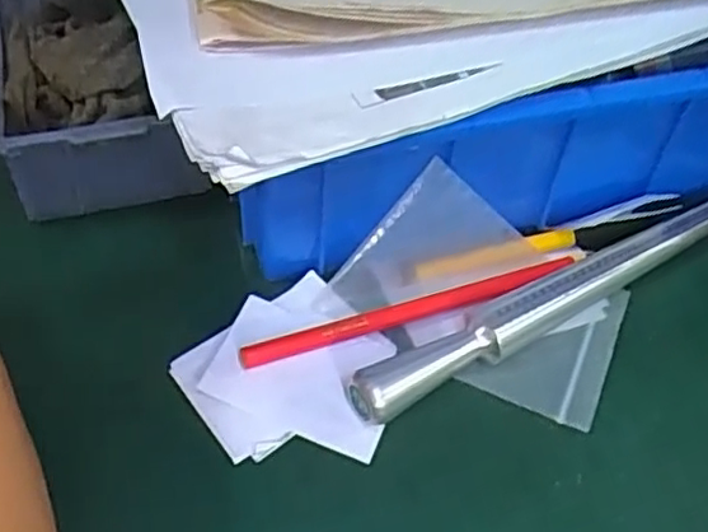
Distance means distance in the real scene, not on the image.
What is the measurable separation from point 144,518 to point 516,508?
136 millimetres

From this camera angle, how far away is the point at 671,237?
36.0cm

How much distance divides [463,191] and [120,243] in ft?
0.539

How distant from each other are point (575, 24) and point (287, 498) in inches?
8.62

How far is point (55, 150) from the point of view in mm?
335

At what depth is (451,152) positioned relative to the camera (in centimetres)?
31.1

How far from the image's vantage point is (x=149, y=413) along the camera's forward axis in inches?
11.92

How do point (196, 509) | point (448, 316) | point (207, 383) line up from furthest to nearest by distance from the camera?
point (448, 316) > point (207, 383) > point (196, 509)

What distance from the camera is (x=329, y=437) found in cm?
30.1

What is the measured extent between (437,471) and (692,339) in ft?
0.445

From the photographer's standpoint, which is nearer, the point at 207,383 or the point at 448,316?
the point at 207,383

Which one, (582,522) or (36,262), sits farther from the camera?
(36,262)

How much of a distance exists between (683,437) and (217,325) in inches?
7.65

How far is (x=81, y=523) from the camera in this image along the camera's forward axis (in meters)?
0.269

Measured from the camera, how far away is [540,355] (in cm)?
33.3

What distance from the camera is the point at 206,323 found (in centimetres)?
32.6

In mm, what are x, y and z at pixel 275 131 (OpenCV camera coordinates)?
(-28, -48, 278)

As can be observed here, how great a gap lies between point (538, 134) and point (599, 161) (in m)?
0.044

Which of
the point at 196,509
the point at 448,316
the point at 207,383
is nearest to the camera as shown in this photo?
the point at 196,509

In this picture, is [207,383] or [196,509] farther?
[207,383]

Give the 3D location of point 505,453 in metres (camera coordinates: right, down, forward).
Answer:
(0.058, 0.073, 0.303)

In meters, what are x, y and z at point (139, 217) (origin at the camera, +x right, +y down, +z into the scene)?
(-0.107, -0.024, 0.380)

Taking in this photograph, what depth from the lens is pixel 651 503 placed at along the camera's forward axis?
0.974 ft
